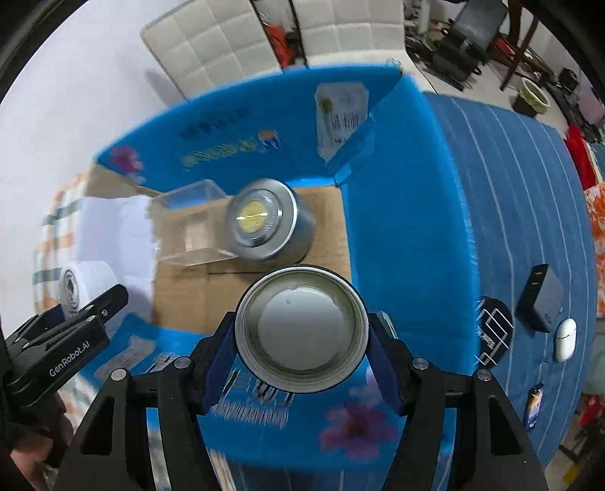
Tell me the distance from the viewpoint to pixel x=192, y=232. In centimetres, please. Round it. Answer in JSON.
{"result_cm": 25}
From the camera, how far is pixel x=347, y=260 in centimetres? Round it. Answer in JSON.
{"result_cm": 22}
How big is the depth gap between pixel x=388, y=235 and pixel x=258, y=338 in centimetres? Round it. Answer in JSON.
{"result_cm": 7}
Can you tell if pixel x=120, y=155 is more than 40 cm away from the camera? Answer in JSON.
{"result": false}
what depth is pixel x=390, y=304 at
In centimetres, please. Round it. Answer in JSON.
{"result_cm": 18}
How far would I have to move to get from pixel x=192, y=232 to pixel x=258, y=338 in a straight line in centimetres? Round it. Answer in JSON.
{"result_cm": 18}
So is pixel x=213, y=124 further from the camera than 40 cm, would you say? Answer in JSON.
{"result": false}
